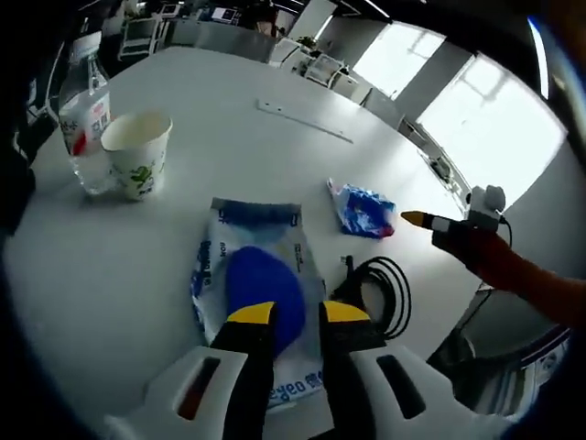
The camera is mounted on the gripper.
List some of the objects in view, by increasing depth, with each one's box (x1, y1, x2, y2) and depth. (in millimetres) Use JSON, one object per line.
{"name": "blue snack wrapper", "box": [190, 198, 327, 408], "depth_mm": 211}
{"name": "black coiled cable", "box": [331, 256, 412, 340], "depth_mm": 258}
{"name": "blue snack wrapper", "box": [327, 179, 396, 238], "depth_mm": 313}
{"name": "office chair", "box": [304, 53, 344, 88], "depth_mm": 2440}
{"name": "office chair", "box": [331, 73, 359, 101], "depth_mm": 2709}

